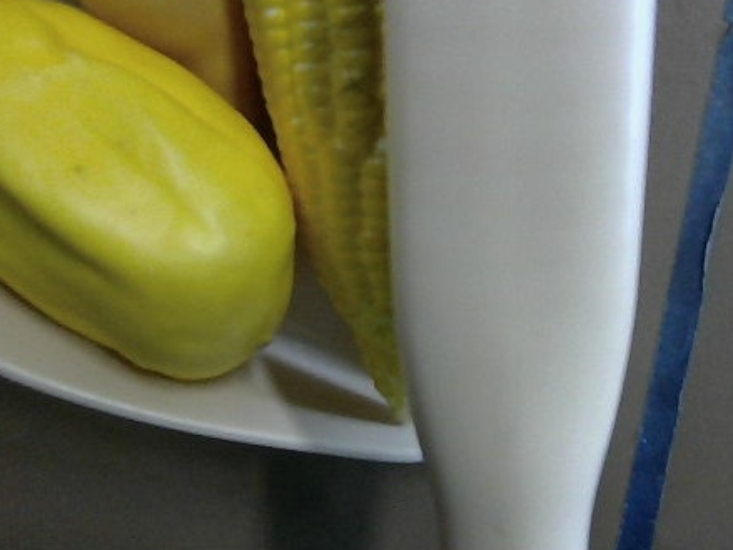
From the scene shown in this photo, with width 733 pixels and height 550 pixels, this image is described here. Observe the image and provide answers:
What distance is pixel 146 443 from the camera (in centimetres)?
22.4

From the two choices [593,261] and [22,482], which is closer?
[593,261]

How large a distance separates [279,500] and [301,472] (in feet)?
0.036

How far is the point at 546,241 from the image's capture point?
0.098 metres

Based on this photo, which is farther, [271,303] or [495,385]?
[271,303]

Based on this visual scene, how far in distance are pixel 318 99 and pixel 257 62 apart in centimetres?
1.6

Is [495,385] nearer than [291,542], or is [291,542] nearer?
[495,385]

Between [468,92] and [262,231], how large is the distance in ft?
0.222

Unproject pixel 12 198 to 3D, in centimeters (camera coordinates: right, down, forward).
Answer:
(-6.4, -1.4, 14.6)

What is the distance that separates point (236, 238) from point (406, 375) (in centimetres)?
5.4

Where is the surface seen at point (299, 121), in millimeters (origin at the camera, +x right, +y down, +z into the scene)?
(-12, -27, 138)

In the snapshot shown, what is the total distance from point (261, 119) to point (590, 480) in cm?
10.7

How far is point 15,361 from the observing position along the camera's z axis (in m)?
0.162

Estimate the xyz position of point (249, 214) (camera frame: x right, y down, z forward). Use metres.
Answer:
(-0.022, -0.012, 0.152)

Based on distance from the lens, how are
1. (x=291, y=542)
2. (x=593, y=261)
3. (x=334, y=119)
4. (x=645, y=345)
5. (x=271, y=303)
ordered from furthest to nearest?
(x=291, y=542) > (x=645, y=345) > (x=271, y=303) > (x=334, y=119) > (x=593, y=261)

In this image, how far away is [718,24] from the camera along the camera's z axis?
0.186m

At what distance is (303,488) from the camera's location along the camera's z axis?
223 millimetres

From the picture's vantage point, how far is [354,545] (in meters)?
0.226

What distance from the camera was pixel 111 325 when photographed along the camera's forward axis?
0.520 ft

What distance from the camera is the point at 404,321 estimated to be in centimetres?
10.8

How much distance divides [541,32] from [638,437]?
0.151 meters

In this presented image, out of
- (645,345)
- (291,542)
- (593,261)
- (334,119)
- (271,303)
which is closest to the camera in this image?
(593,261)

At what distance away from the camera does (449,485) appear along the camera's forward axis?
0.108 metres
